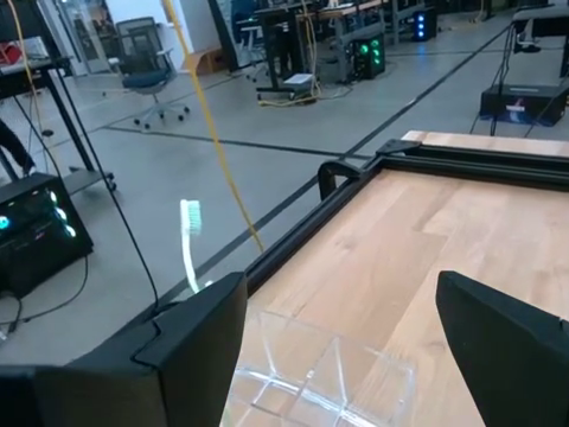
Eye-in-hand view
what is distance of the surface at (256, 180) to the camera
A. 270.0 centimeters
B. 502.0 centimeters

A.

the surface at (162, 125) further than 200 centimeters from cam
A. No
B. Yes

B.

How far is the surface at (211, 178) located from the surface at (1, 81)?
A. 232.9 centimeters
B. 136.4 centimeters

B.

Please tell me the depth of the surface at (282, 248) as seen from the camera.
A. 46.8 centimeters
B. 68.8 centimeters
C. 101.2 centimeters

A.

